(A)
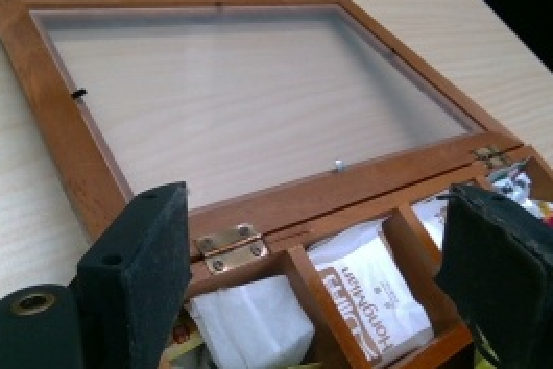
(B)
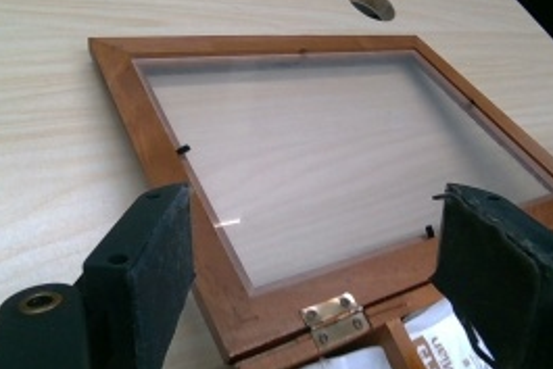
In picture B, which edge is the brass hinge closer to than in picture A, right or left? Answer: Right.
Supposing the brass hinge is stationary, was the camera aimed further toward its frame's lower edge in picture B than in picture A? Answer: No.
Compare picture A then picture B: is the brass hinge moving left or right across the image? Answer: Right.
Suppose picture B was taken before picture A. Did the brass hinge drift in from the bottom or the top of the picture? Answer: The bottom.
